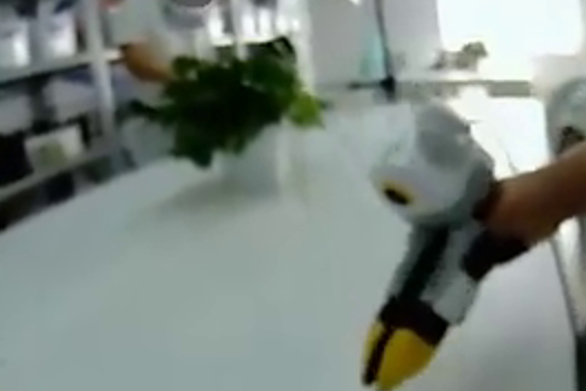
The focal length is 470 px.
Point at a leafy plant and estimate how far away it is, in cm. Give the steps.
Position in the image: (223, 101)
Endpoints: (159, 123), (297, 74)
Apparent size = √((297 - 159)² + (123 - 74)²) = 146 px
Physical size ≈ 29.7 cm
Distance = focal length · physical size / apparent size = 470 · 29.7 / 146 = 95.6 cm
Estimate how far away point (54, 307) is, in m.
0.592
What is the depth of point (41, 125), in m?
2.594
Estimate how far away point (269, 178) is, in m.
0.980
